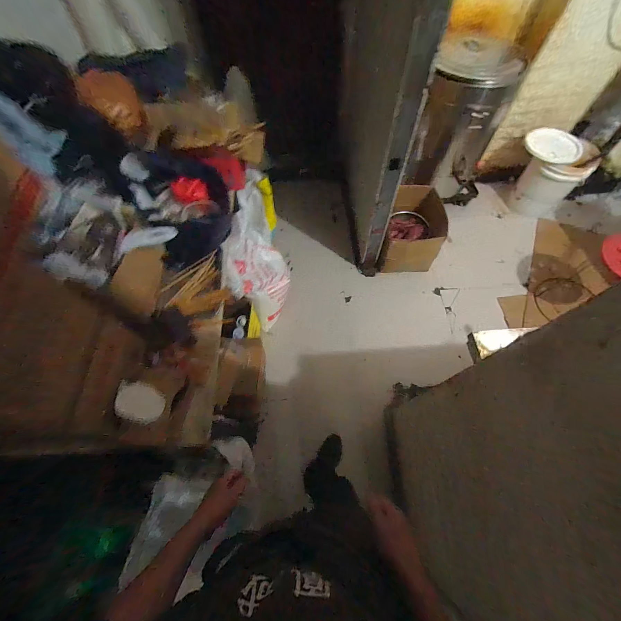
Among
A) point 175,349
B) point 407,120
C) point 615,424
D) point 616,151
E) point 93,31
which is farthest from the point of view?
point 616,151

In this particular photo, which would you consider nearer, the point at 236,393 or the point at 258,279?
the point at 236,393

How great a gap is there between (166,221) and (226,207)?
0.727ft

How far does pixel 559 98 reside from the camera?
1697 millimetres

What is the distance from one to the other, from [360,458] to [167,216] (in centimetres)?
137.7

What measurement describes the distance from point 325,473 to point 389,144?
150.2cm

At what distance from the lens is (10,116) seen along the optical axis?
67.9 cm

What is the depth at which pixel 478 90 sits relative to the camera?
1451mm

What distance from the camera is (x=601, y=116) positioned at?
173.5cm

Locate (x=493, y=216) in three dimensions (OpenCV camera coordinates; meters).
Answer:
(1.353, -0.694, 2.038)

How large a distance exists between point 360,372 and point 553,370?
129.4cm

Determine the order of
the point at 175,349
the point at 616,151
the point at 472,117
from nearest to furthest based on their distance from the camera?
the point at 175,349
the point at 472,117
the point at 616,151

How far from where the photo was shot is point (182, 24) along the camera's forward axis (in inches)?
57.27

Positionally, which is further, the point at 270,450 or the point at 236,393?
the point at 270,450

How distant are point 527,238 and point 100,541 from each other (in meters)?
2.68

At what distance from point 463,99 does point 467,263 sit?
94.7 centimetres

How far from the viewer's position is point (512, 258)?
1890 mm

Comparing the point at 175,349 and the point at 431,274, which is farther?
the point at 431,274

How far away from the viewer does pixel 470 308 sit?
1801 millimetres

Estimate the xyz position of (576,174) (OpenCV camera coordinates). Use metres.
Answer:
(1.569, -0.802, 1.630)

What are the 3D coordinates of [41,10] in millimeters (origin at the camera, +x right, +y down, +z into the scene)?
(-1008, -1124, 1037)

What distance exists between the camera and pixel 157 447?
72.8cm

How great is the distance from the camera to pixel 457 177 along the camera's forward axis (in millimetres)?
1883
